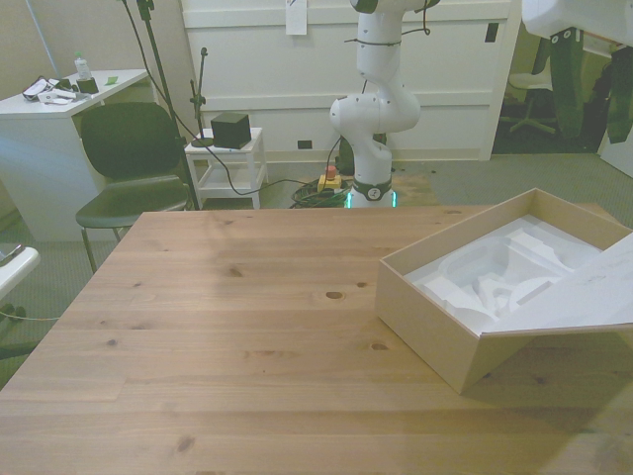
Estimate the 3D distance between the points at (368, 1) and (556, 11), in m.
0.533
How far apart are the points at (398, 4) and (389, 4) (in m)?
0.020
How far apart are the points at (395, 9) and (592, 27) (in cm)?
54.7
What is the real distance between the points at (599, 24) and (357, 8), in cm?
56.1
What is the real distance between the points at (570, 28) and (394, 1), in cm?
52.7
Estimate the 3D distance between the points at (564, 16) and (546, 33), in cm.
2.7
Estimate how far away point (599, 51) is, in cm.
43.4
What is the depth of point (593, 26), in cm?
38.2
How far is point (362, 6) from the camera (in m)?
0.814
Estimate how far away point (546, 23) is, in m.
0.372
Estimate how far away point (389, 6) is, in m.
0.822
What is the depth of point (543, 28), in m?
0.379
